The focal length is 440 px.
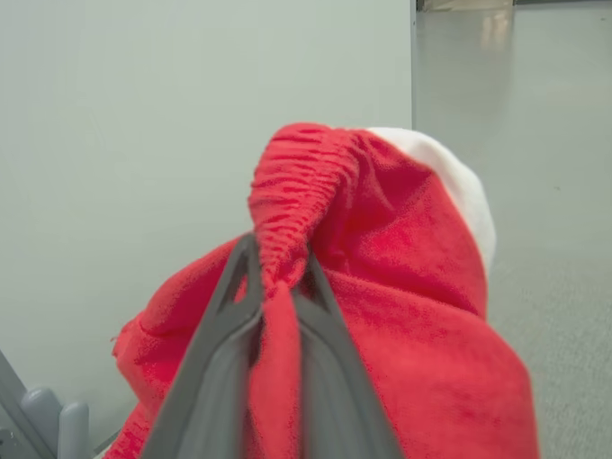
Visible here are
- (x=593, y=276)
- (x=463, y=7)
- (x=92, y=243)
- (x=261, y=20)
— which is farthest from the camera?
(x=463, y=7)

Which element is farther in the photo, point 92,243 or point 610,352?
point 92,243

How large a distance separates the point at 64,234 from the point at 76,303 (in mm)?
101

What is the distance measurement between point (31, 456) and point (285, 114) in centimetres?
64.4

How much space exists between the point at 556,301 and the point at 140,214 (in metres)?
0.500

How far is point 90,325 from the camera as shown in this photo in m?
0.587

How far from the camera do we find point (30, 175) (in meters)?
0.477

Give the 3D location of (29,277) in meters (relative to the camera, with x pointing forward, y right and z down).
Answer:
(0.506, -0.337, 0.059)

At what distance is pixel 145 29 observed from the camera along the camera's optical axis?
21.13 inches

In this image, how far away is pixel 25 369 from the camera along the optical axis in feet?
1.747

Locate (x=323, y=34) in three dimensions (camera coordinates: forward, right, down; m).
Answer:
(0.787, 0.031, -0.349)

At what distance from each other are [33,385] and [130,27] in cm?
48.1

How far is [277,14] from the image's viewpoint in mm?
694

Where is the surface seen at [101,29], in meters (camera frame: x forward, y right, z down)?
(0.494, -0.242, -0.239)

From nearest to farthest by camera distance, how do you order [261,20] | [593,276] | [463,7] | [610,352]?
[610,352], [593,276], [261,20], [463,7]

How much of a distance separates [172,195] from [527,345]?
476mm

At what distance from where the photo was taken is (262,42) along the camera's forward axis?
68.6 cm

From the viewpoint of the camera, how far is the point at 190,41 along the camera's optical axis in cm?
59.0

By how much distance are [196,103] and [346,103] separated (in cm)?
36.3

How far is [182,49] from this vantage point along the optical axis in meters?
0.585

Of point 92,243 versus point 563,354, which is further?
point 92,243

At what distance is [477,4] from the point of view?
4226 mm

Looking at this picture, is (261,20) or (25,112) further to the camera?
(261,20)
